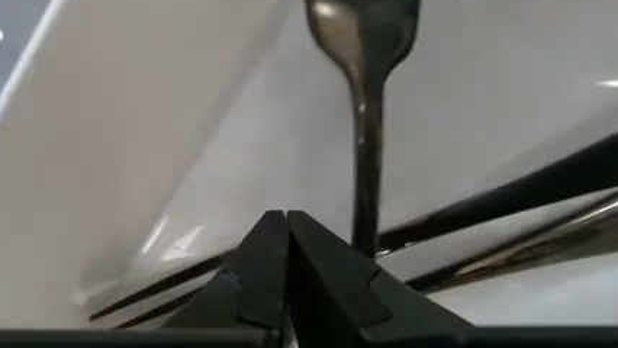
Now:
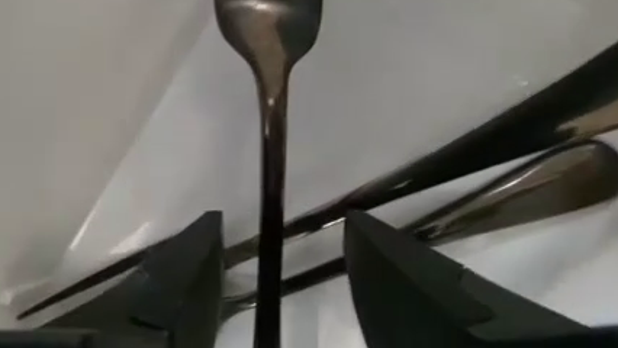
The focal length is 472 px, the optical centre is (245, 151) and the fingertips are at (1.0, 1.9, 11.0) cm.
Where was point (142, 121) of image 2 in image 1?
[217, 123]
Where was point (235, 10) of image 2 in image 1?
[328, 16]
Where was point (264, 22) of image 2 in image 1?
[359, 28]
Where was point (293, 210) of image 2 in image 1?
[386, 220]
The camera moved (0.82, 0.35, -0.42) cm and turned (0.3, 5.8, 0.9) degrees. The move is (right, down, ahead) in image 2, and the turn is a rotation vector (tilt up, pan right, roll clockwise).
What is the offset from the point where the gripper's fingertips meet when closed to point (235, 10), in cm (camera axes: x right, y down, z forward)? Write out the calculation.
Match in image 1: (328, 16)
Lens distortion: small
Without the rotation = (328, 16) rotated by (-0.3, -5.8, -0.9) degrees = (277, 19)
Disparity in x = 277 - 235 = 42 px
Pixels from centre = 277 - 245 = 32 px
Depth = (focal length · move right - pixels from centre · move ahead) / disparity = (472 · 0.82 - 32 · (-0.42)) / 42 = (387.04 - (-13.44)) / 42 = 400.48 / 42 = 9.5 cm
Right of the camera = (x - centre x) · depth / focal length = (235 - 245) · 9.5 / 472 = -0.2 cm
Down from the camera = (y - centre y) · depth / focal length = (10 - 151) · 9.5 / 472 = -2.8 cm
From the fingertips = (right, down, depth) - fingertips = (-0.2, -2.8, 9.5) - (1.0, 1.9, 11.0) = (-1.2, -4.7, -1.5) cm
Between the fingers? no
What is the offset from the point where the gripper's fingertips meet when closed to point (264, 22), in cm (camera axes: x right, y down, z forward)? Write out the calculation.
Match in image 1: (359, 28)
Lens distortion: small
Without the rotation = (359, 28) rotated by (-0.3, -5.8, -0.9) degrees = (307, 32)
Disparity in x = 307 - 264 = 43 px
Pixels from centre = 307 - 245 = 62 px
Depth = (focal length · move right - pixels from centre · move ahead) / disparity = (472 · 0.82 - 62 · (-0.42)) / 43 = (387.04 - (-26.04)) / 43 = 413.08 / 43 = 9.6 cm
Right of the camera = (x - centre x) · depth / focal length = (264 - 245) · 9.6 / 472 = 0.4 cm
Down from the camera = (y - centre y) · depth / focal length = (22 - 151) · 9.6 / 472 = -2.6 cm
From the fingertips = (right, down, depth) - fingertips = (0.4, -2.6, 9.6) - (1.0, 1.9, 11.0) = (-0.6, -4.5, -1.4) cm
Between the fingers? no
